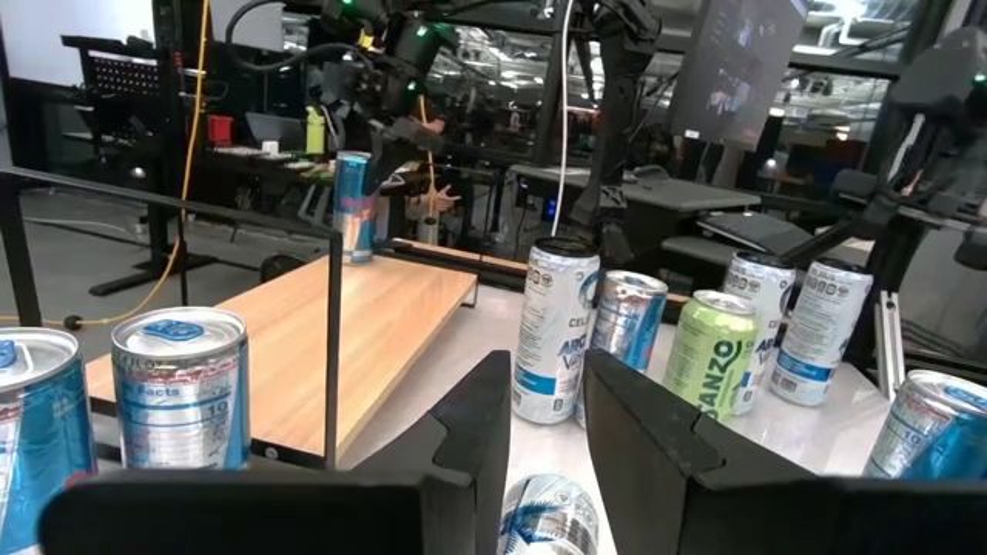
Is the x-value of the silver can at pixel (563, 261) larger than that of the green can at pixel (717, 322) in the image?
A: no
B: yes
A
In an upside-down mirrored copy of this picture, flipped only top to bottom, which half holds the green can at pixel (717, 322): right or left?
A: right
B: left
A
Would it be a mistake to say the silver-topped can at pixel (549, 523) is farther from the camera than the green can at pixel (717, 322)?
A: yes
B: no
A
